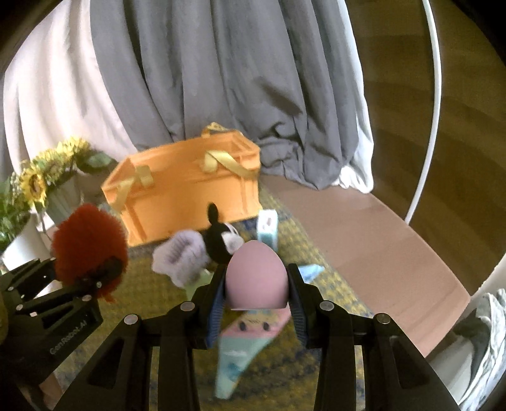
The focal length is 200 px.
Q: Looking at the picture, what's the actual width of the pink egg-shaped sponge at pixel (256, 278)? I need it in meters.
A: Around 0.033 m.
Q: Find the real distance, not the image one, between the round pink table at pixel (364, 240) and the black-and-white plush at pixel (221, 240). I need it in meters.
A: Around 0.264 m.
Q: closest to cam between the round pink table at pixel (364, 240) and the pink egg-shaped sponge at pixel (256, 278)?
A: The pink egg-shaped sponge.
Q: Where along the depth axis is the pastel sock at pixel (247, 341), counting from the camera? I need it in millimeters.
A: Around 165 mm.
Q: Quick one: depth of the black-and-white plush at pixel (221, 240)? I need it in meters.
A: Around 0.263 m.
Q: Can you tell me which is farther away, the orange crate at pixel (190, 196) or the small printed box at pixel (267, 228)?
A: The orange crate.
